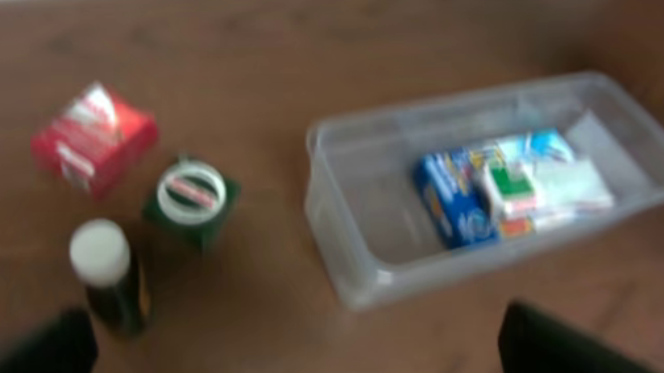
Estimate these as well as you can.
Input: Which side edge of the image is the bottle seen at (x=106, y=265) close to, left or right?
Output: left
Input: If I draw an arrow from the gripper to the bottle seen at (x=106, y=265), does it point right or left?
Output: left
